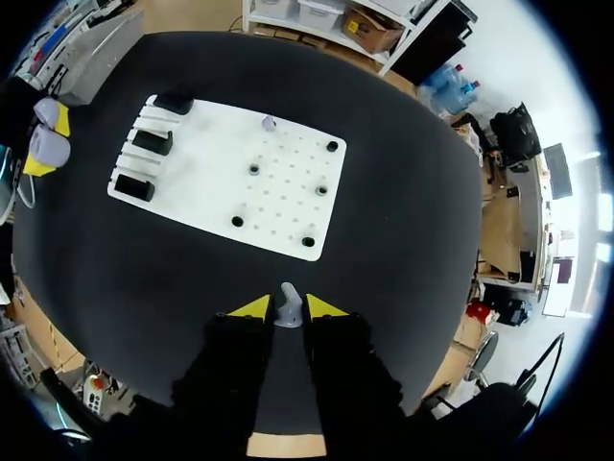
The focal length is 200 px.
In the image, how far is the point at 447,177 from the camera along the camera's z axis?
0.292 metres

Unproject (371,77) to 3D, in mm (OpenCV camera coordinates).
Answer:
(136, -262, 273)

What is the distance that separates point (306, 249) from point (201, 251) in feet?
0.394

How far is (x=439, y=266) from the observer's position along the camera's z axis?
277 mm

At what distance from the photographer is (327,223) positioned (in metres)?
0.235

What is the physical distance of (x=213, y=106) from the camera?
0.217 meters

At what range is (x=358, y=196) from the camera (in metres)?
0.251

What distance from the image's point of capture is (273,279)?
0.744ft

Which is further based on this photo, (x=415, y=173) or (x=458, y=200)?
(x=458, y=200)

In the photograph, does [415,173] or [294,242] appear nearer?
[294,242]

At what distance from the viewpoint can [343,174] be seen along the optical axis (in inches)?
9.80

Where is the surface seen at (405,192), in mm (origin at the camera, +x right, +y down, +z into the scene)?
(163, -47, 267)

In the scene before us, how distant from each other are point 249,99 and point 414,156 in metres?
0.266

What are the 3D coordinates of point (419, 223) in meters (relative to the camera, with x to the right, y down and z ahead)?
(0.191, -0.001, 0.270)

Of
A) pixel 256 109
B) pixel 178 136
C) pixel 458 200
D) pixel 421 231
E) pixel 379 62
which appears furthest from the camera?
pixel 379 62

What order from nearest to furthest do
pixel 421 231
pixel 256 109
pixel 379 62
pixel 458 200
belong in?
pixel 256 109
pixel 421 231
pixel 458 200
pixel 379 62

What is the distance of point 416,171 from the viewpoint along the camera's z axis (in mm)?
275

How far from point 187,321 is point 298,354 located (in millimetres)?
149

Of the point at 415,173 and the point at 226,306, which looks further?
the point at 415,173

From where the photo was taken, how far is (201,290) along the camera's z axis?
21.1cm

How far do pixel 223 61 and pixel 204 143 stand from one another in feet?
0.525

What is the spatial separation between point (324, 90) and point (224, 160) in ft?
0.596

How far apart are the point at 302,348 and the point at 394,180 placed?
264mm
